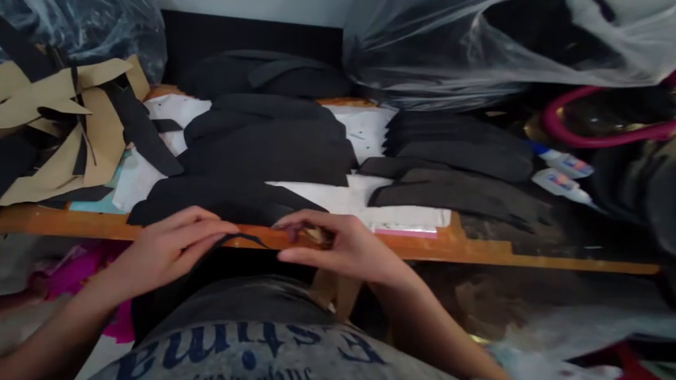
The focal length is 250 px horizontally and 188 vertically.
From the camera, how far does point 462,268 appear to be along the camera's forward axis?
1176mm

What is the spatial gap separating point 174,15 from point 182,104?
356mm

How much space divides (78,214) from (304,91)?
447mm

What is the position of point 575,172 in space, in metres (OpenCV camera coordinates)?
(0.382, -0.039, 0.582)

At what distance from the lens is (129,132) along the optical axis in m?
0.32

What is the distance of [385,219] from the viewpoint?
1.398ft

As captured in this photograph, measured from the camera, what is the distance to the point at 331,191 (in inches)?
16.18

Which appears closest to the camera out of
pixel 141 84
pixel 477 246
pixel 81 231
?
pixel 81 231

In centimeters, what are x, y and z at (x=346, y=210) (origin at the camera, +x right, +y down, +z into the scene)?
(1.0, 4.2, 40.7)

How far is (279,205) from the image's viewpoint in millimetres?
366

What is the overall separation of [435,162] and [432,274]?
2.828ft

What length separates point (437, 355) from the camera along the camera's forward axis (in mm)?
290

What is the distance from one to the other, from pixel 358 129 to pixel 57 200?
0.49m

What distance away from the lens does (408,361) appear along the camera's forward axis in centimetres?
22.3

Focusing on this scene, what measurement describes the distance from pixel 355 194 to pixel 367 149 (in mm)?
110

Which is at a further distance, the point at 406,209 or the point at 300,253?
the point at 406,209

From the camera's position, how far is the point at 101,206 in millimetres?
276

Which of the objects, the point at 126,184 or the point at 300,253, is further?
the point at 126,184

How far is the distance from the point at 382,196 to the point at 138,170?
37.6 centimetres

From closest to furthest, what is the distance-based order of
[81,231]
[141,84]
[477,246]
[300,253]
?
1. [300,253]
2. [81,231]
3. [141,84]
4. [477,246]

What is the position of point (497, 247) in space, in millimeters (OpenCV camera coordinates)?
(228, 116, 484)

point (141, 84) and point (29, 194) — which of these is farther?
point (141, 84)

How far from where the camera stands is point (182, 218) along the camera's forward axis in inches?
8.15
